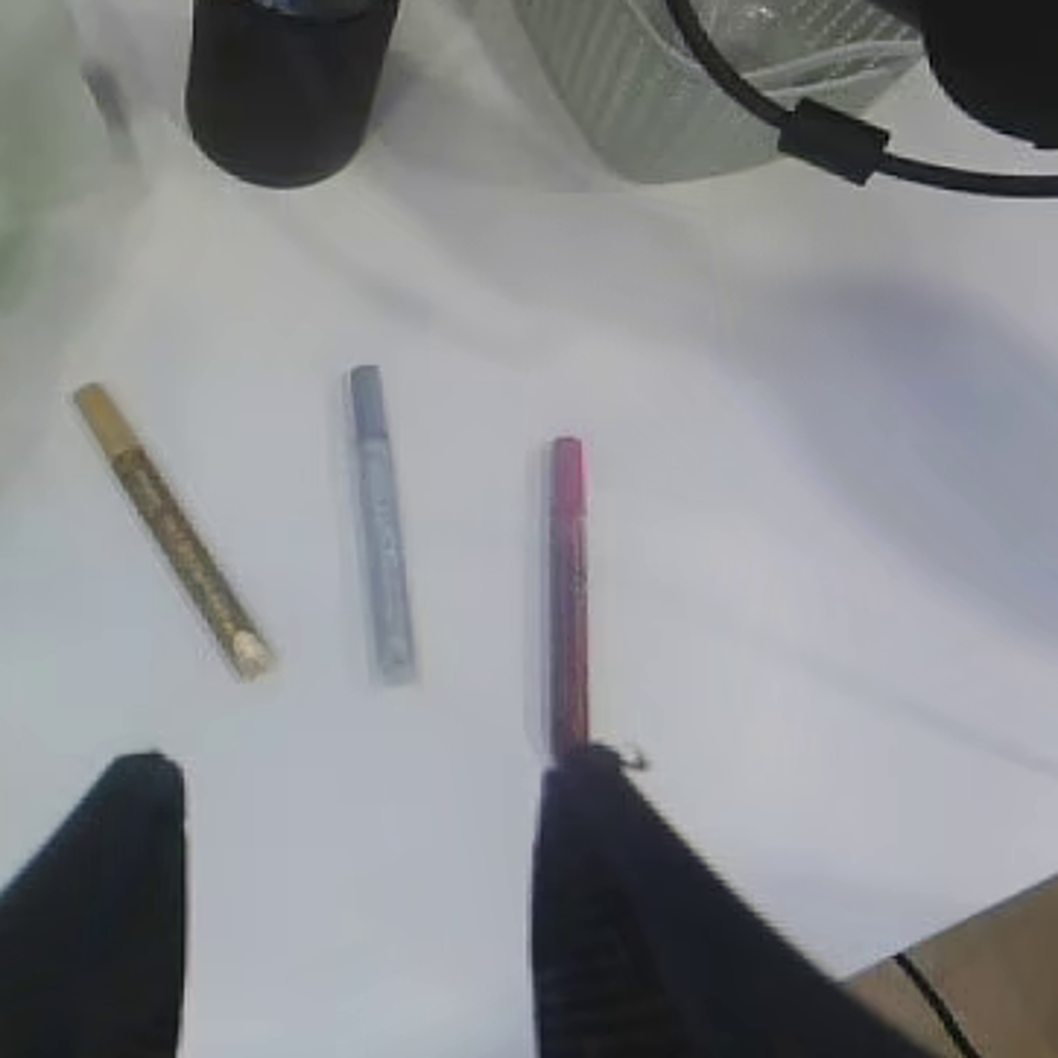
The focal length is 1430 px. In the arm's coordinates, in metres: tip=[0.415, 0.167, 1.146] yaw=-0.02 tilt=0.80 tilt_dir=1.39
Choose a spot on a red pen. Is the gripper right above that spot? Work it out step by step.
Red pen: at (568, 588)
Spot straight below the gripper: (151, 1048)
Error right in the image ≈ 0.147 m
Error up in the image ≈ 0.162 m
Image right, in the arm's axes = (cos(yaw), sin(yaw)) = (cos(-0.02), sin(-0.02)) = (1.000, -0.020)
Image up, in the arm's axes = (-sin(yaw), cos(yaw)) = (0.020, 1.000)
Move = error right × image right + error up × image up = 0.147 × (1.000, -0.020) + 0.162 × (0.020, 1.000) = (0.150, 0.159) m
Target = tip + move = (0.415, 0.167) + (0.150, 0.159) = (0.565, 0.326) m
Length of the move = √(0.150² + 0.159²) = 0.219 m
Lined up (within 0.02 m)? 0.219 ≥ 0.02, so no
